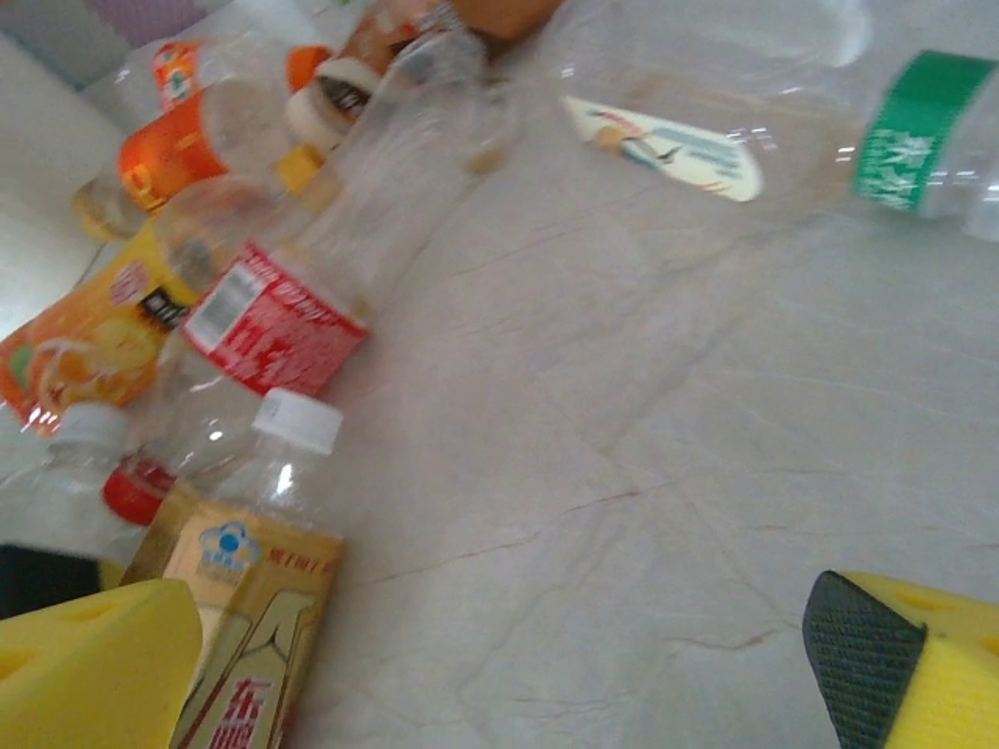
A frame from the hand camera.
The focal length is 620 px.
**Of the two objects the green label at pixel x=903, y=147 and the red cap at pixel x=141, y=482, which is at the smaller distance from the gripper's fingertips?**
The green label.

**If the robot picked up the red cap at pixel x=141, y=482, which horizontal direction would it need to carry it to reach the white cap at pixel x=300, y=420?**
Right.

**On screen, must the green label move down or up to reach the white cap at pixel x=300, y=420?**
Down.

